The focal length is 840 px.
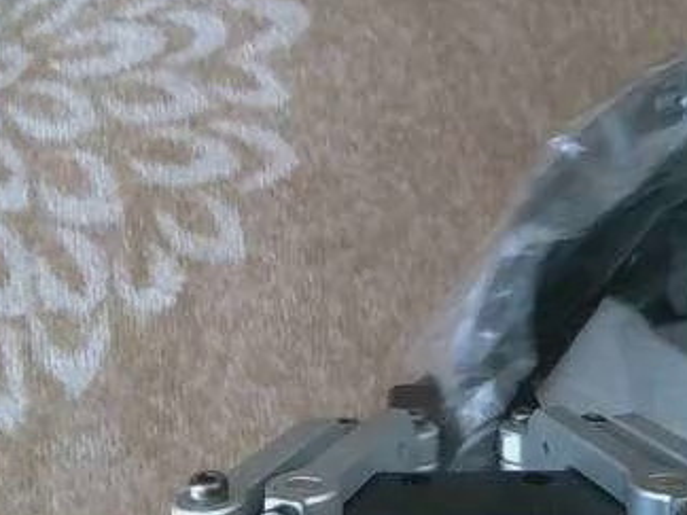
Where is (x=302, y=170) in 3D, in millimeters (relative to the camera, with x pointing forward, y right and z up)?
(473, -23, 49)

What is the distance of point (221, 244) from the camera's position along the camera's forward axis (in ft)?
1.506

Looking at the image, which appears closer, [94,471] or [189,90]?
[94,471]

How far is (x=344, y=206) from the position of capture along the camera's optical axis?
1.522ft

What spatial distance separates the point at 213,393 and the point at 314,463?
0.283 meters

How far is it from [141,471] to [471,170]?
23.4 centimetres

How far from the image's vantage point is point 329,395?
0.428 metres

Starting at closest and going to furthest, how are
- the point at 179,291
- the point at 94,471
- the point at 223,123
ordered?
the point at 94,471 < the point at 179,291 < the point at 223,123

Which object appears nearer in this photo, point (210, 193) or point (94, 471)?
point (94, 471)

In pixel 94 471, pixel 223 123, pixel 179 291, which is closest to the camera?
pixel 94 471

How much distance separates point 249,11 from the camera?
514 mm

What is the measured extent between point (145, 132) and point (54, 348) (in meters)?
0.130

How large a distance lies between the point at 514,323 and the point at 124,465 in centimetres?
30.2

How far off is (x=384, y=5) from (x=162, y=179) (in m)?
0.174

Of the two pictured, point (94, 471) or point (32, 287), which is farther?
point (32, 287)

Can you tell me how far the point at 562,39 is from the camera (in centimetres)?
49.8

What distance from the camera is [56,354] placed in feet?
1.446

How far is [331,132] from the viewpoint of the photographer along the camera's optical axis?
1.580 feet

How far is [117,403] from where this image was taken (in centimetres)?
43.0

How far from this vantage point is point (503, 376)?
0.552 ft

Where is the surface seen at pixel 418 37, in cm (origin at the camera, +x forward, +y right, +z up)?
(50.3, 4.6, 13.5)

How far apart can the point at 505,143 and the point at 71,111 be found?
252 mm

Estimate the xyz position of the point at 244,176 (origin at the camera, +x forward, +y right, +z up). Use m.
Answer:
(0.473, -0.054, 0.046)
